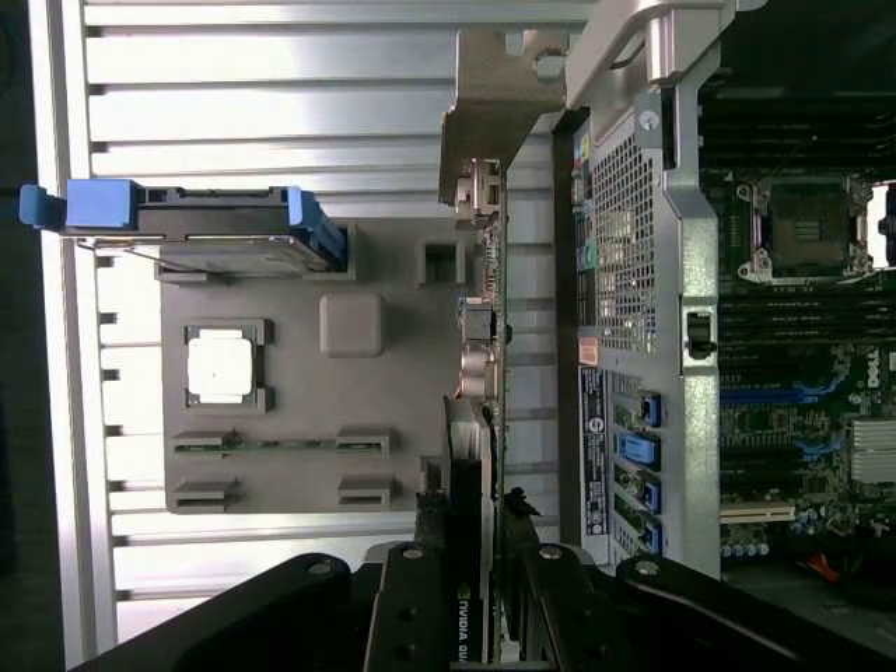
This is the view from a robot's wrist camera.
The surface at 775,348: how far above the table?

19 mm

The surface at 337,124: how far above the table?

0 mm

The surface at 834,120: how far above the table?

22 mm

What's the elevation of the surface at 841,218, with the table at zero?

20 mm

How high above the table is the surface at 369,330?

147 mm

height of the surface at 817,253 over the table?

20 mm

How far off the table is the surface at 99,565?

0 mm

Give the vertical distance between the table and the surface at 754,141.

21 mm

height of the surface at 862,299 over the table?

20 mm

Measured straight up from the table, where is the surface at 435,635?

321 mm

